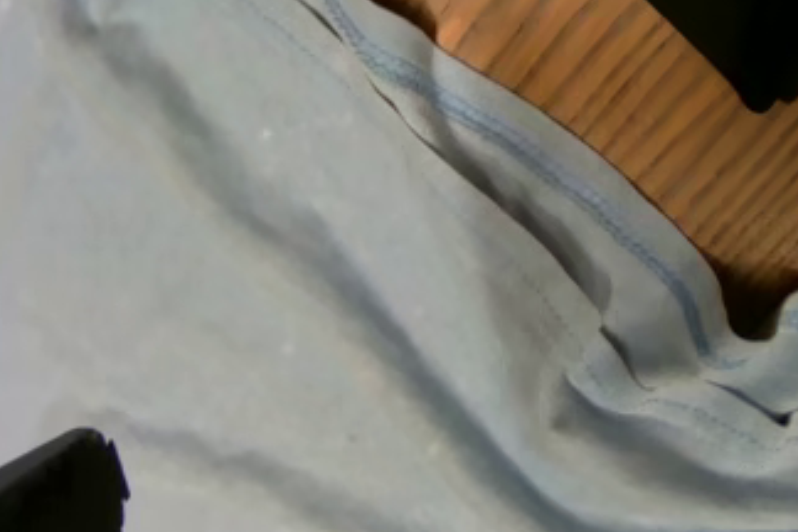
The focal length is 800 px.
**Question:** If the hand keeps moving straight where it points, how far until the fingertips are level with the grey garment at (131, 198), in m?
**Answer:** 0.144 m

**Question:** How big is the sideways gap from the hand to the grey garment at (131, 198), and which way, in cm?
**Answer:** left by 11.0 cm

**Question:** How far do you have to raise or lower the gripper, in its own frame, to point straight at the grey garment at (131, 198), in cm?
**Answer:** down by 3.3 cm

